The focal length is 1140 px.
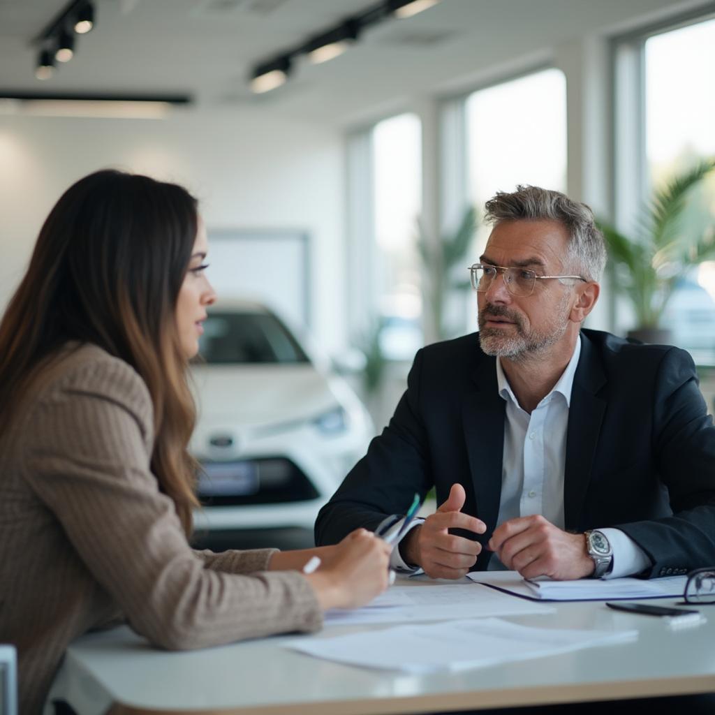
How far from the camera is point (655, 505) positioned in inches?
97.7

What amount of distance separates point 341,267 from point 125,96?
3.07m

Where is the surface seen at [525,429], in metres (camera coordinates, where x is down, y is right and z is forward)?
(0.16, 0.38, 2.57)

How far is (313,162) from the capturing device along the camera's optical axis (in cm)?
1227

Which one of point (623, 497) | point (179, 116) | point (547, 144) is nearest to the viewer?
point (623, 497)

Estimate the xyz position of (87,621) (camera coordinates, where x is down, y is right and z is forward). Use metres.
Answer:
(0.37, -0.38, 1.61)

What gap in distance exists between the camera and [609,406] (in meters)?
2.49

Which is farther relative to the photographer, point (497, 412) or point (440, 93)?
point (440, 93)

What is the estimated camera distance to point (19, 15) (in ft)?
24.7

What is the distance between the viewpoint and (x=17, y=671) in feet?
5.00

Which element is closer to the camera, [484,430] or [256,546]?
[484,430]

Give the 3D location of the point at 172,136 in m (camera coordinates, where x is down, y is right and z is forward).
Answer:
(-2.24, -1.88, 11.60)

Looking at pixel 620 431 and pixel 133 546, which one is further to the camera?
pixel 620 431

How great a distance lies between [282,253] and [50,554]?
35.4 ft

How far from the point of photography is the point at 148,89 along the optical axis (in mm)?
10422

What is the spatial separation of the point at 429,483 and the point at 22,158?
30.9 ft

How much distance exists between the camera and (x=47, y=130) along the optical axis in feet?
36.9

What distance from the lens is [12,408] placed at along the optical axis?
162 cm

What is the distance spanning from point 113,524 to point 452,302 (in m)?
8.76

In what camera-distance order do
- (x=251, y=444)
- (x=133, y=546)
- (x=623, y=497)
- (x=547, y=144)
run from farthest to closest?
(x=547, y=144), (x=251, y=444), (x=623, y=497), (x=133, y=546)

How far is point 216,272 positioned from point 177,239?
414 inches

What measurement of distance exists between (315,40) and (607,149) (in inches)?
85.9

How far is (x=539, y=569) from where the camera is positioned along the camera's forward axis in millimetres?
2006
